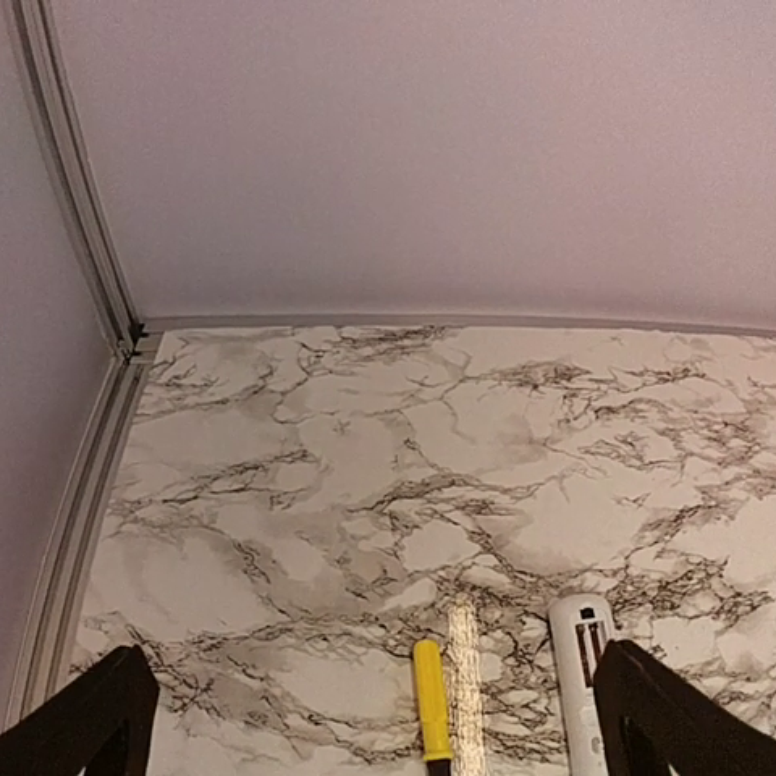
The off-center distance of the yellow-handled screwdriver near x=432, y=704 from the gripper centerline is 3.8 centimeters right.
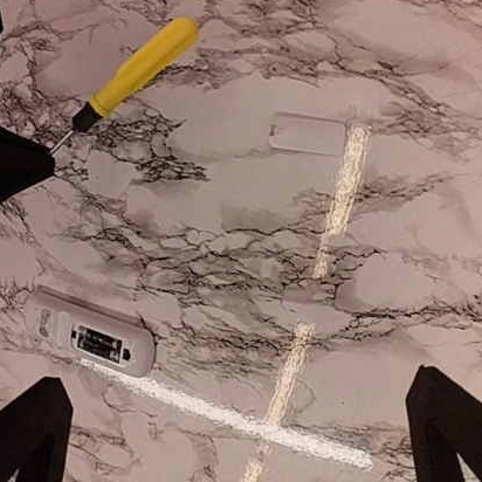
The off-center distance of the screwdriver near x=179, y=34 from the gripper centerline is 3.3 centimeters left.
